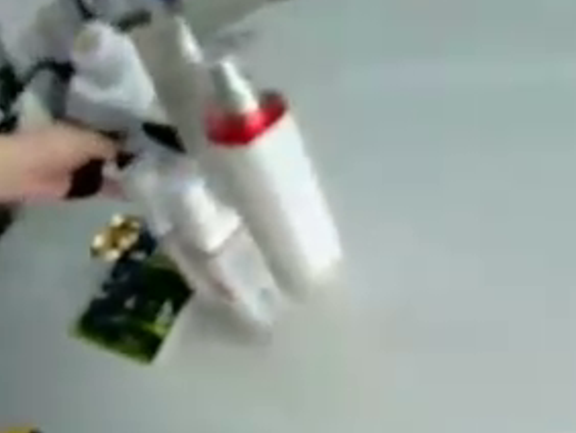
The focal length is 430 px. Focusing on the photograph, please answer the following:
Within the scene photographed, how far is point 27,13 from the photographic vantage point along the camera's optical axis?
3392 mm

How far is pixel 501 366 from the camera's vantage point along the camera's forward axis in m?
0.198

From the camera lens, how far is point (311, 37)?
2.334ft

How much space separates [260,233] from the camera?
24.6 cm

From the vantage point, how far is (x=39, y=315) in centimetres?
37.6

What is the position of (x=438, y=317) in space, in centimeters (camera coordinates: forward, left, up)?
(23.4, -8.7, -5.7)

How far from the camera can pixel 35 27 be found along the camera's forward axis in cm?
338.9

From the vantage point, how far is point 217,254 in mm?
219

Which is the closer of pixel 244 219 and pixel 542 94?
pixel 244 219

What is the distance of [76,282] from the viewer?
0.395 metres

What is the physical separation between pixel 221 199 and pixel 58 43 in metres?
4.015

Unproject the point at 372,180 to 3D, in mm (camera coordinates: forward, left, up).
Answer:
(351, -70, 30)

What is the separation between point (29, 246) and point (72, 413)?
32.1 cm

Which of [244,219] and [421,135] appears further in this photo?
[421,135]

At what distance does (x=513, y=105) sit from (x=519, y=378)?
279 millimetres

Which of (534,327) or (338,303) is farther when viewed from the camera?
(338,303)

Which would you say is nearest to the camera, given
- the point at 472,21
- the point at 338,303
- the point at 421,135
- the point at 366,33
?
the point at 338,303

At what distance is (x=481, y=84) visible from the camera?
0.413m

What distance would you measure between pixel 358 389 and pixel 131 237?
11.10 inches

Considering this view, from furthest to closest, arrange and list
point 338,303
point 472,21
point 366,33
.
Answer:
1. point 366,33
2. point 472,21
3. point 338,303

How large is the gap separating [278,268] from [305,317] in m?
0.036

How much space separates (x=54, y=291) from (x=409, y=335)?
13.90 inches

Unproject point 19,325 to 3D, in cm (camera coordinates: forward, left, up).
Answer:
(37.7, 27.9, -11.0)
